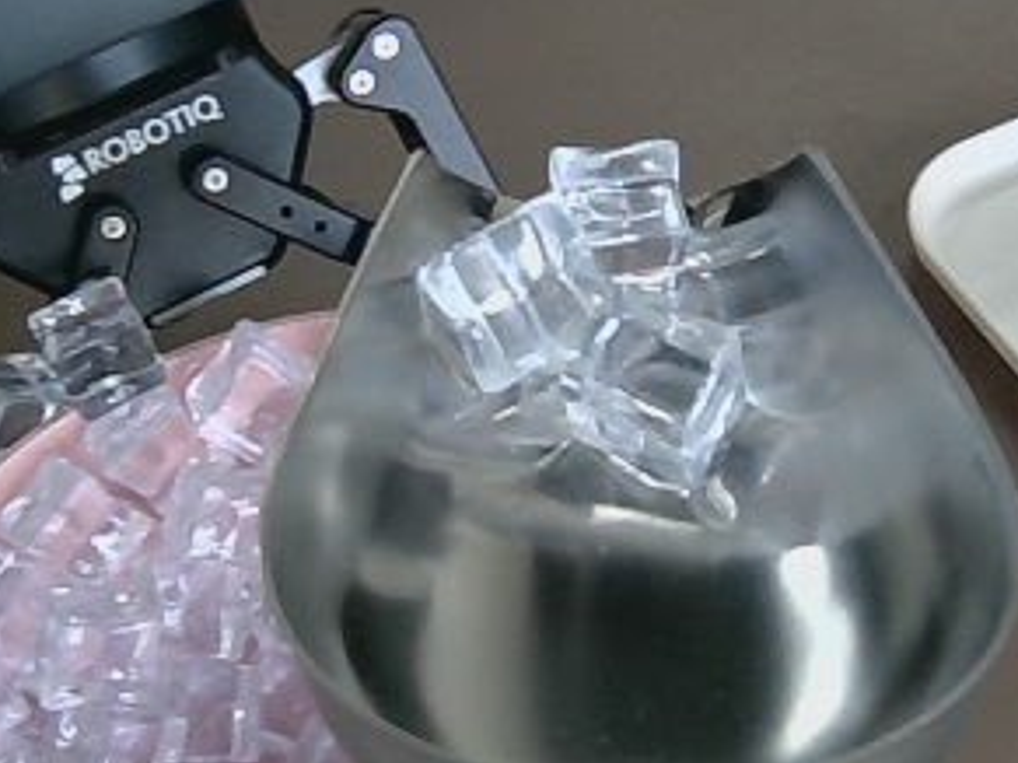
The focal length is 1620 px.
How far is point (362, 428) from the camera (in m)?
0.190
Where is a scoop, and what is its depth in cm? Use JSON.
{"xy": [652, 701], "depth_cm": 17.2}
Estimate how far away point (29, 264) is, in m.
0.348
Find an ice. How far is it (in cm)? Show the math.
Location: (92, 334)
Edge pixels: (71, 294), (124, 401)
Span in pixels = sqrt((124 - 71)^2 + (401 - 294)^2) = 119 px
Physical span ≈ 2.5 cm
Distance = focal length * physical span / span in pixels = 1620 * 2.5 / 119 = 34.0 cm
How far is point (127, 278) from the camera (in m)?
0.356
